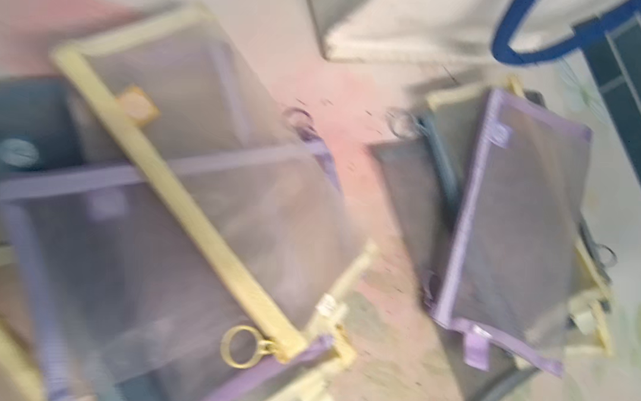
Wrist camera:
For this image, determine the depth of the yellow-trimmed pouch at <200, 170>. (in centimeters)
around 27.9 centimeters
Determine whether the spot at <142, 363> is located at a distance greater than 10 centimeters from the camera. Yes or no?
yes
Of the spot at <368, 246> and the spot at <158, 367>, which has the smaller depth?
the spot at <158, 367>
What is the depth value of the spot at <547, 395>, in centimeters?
around 38.2 centimeters
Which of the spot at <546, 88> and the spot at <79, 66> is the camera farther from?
the spot at <546, 88>
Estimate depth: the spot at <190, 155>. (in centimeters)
around 29.0 centimeters
